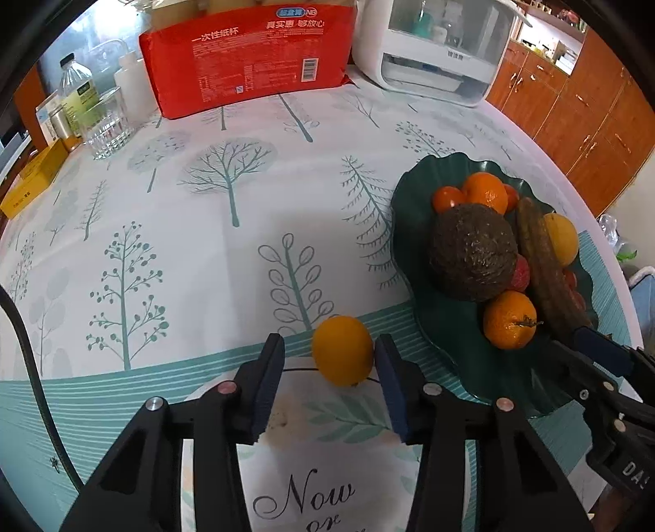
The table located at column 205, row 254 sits 6.4 in from the camera.
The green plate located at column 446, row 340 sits 5.0 in from the camera.
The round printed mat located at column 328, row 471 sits 4.3 in from the camera.
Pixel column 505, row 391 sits 4.4 in from the camera.
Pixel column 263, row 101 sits 10.8 in from the camera.
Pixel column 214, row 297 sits 5.9 in from the camera.
